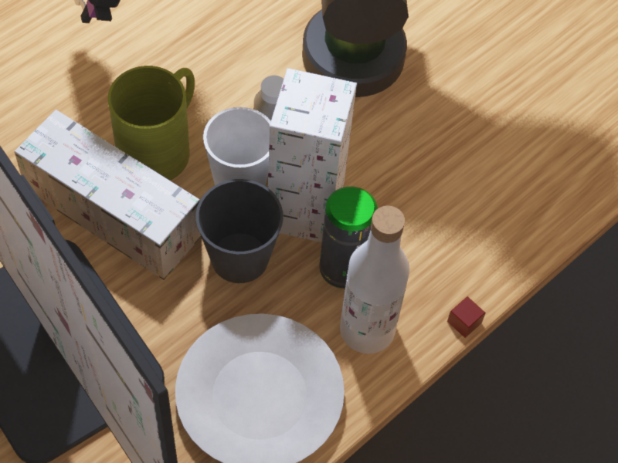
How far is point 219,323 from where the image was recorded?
1.34 metres

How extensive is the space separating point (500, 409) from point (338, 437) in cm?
88.6

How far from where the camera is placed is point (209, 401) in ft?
4.31

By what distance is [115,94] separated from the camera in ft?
4.56

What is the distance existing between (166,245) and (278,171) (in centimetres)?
14.3

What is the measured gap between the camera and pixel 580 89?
1541 mm

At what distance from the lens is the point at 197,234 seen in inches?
55.09

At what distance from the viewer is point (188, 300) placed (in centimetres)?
137.6

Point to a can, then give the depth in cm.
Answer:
(344,231), 128.0 cm

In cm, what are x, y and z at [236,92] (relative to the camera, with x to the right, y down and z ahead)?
(-8.6, -16.5, 151.6)

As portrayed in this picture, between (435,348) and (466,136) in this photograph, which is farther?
(466,136)

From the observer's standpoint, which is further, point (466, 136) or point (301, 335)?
point (466, 136)

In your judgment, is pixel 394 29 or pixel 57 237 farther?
pixel 394 29

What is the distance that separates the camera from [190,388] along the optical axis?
4.298ft

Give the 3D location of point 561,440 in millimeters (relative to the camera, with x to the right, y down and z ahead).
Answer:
(420, 348, 2114)

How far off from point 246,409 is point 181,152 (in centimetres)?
30.5

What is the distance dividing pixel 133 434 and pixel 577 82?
756mm

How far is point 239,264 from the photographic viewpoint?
4.369ft
